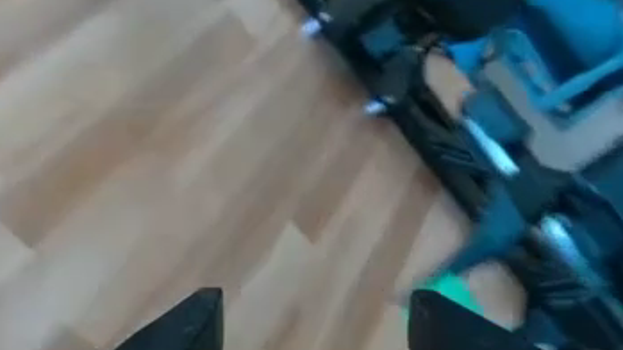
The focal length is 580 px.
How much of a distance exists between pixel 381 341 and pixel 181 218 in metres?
0.228

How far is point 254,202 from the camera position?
0.485 metres

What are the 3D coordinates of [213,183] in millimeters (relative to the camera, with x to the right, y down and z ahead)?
(-80, 7, 463)

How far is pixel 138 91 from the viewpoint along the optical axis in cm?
44.2

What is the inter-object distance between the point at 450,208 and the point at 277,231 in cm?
27.1

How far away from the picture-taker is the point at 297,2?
0.613 m

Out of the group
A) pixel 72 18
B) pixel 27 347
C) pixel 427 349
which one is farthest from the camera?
pixel 72 18

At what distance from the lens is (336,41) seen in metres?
0.619

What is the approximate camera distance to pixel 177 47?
483mm

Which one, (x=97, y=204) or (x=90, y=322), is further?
(x=97, y=204)

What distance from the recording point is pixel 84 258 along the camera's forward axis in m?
0.370

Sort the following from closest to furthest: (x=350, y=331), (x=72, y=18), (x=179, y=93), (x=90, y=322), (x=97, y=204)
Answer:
(x=90, y=322)
(x=97, y=204)
(x=72, y=18)
(x=179, y=93)
(x=350, y=331)

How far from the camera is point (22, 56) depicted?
1.272 ft

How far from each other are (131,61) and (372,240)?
0.919 ft

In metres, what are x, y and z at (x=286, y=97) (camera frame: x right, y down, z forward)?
(-0.025, -0.073, 0.555)

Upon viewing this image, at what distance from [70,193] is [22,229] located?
4.1 centimetres

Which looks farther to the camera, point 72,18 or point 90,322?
point 72,18

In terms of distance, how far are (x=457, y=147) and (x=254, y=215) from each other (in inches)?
11.42

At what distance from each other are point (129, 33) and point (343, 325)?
0.304 meters

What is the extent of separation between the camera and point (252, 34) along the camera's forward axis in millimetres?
550

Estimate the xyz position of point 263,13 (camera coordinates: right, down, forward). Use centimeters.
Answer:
(-4.8, -15.6, 57.2)

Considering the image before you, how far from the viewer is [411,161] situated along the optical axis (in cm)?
66.1

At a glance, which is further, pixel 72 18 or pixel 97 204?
pixel 72 18
